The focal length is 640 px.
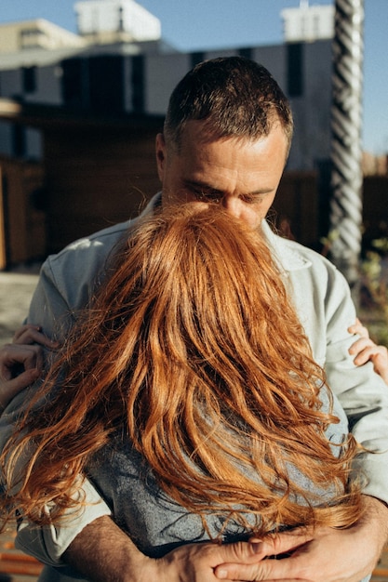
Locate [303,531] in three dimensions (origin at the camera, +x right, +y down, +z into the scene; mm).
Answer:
(239, 524, 1404)

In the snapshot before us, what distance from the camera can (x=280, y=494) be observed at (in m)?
1.37

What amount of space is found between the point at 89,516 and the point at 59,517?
0.24 feet

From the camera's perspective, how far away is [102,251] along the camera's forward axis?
1.88m

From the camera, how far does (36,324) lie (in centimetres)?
180

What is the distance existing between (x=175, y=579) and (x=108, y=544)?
0.17m

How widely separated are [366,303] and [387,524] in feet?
18.9

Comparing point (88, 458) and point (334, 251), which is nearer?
point (88, 458)

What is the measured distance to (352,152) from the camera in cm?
406

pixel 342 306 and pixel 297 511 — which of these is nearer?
pixel 297 511

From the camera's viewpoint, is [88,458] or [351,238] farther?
[351,238]

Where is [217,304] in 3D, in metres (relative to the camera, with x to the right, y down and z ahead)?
(0.05, 0.03, 1.39)

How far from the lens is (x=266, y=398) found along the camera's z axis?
1.42 m

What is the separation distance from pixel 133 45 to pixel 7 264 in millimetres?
13220

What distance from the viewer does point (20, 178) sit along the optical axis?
14.4 metres

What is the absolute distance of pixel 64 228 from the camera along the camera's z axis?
16297mm

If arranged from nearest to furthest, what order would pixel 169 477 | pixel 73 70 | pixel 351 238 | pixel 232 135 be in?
1. pixel 169 477
2. pixel 232 135
3. pixel 351 238
4. pixel 73 70

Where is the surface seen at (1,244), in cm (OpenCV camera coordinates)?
(-408, -100, 1366)

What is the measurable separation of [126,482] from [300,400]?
1.42 feet

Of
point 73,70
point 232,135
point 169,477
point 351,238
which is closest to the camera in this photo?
point 169,477

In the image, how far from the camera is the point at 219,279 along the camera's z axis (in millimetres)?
1403

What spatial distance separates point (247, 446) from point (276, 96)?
1139 mm

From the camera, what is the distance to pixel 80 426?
1.45 metres
